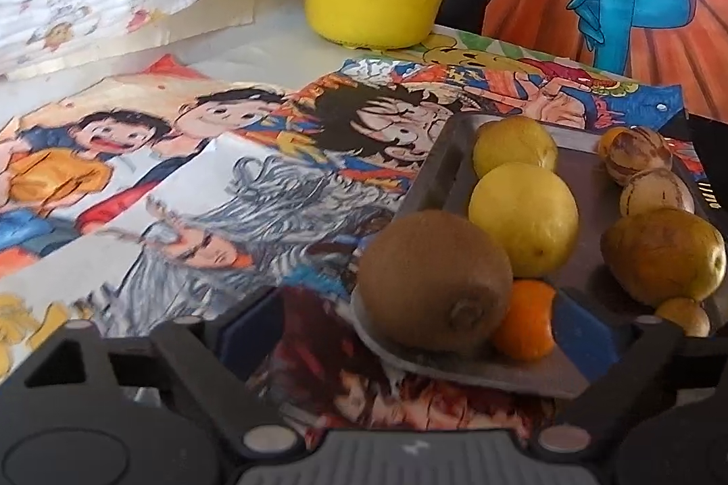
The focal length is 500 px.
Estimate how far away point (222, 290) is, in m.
0.201
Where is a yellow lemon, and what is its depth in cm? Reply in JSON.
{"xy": [523, 205], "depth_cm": 22.8}
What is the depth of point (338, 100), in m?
0.447
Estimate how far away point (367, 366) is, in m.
0.181
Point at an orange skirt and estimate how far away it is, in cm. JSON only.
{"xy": [711, 55], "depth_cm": 89.9}
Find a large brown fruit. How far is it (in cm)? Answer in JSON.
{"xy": [662, 253], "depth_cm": 21.5}
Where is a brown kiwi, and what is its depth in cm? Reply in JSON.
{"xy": [433, 277], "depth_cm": 16.8}
